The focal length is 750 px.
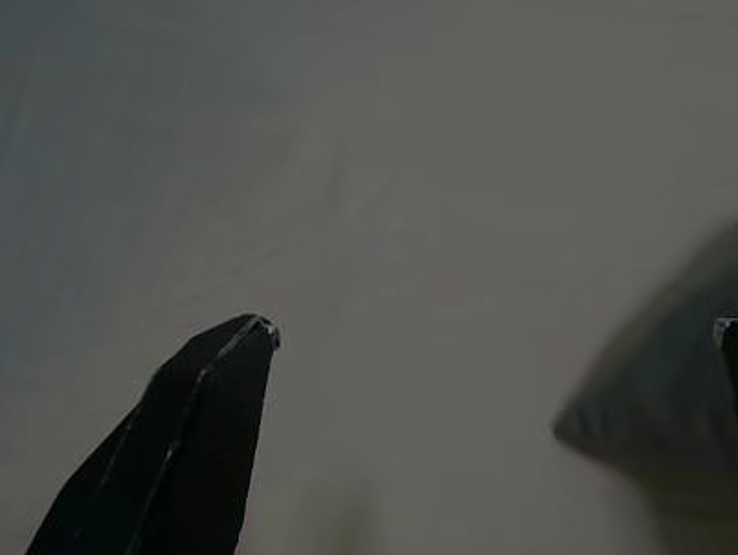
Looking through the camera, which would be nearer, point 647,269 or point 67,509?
point 67,509

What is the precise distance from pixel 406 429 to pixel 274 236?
154mm

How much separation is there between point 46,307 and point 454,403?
239 millimetres

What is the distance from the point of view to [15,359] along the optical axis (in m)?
0.424

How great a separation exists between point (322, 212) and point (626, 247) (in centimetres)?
18.7

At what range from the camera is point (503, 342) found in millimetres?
397

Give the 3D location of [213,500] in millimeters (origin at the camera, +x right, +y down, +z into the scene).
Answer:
(-17, 25, 86)

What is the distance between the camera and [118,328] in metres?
0.430

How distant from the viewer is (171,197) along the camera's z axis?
49.3 centimetres

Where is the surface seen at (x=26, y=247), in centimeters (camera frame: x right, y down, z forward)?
(-20.7, -1.9, 47.8)

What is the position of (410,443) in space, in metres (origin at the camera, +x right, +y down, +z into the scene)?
(0.021, 0.081, 0.367)

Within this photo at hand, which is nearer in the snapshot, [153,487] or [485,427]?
[153,487]

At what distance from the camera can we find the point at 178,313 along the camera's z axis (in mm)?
432

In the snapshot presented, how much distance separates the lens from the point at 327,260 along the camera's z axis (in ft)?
1.465

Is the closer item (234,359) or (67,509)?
(67,509)

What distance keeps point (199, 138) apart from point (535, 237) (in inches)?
9.60

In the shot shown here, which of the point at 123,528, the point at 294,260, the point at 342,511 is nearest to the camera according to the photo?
the point at 123,528

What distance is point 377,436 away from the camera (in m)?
0.371

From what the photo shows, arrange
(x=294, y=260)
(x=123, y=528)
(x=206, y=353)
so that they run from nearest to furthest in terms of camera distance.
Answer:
(x=123, y=528) → (x=206, y=353) → (x=294, y=260)

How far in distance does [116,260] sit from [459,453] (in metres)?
0.239

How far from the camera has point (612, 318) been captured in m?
0.398

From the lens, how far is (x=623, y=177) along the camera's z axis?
46.7 centimetres

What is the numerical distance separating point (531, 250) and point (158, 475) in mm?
379
